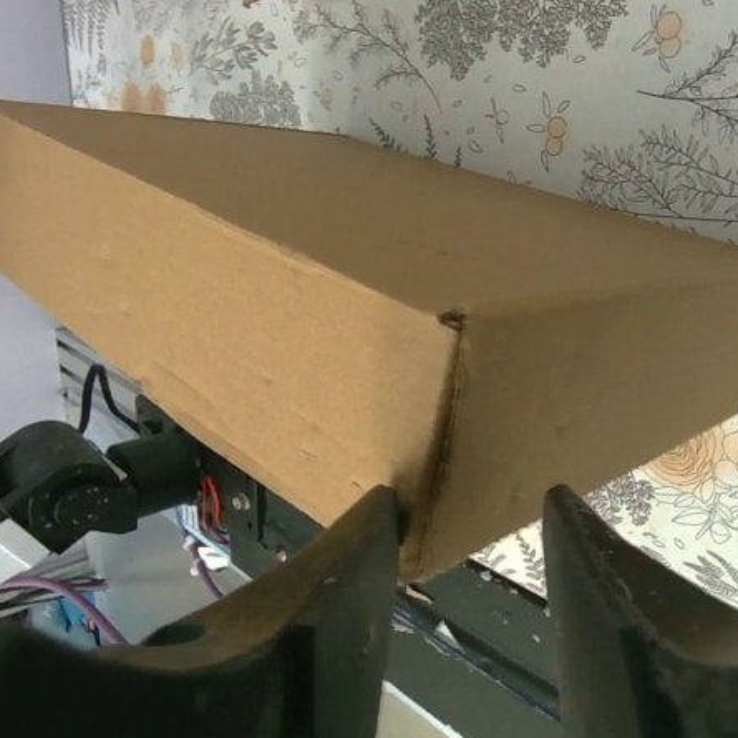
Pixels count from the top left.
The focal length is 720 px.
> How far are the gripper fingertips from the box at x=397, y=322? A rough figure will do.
4 cm
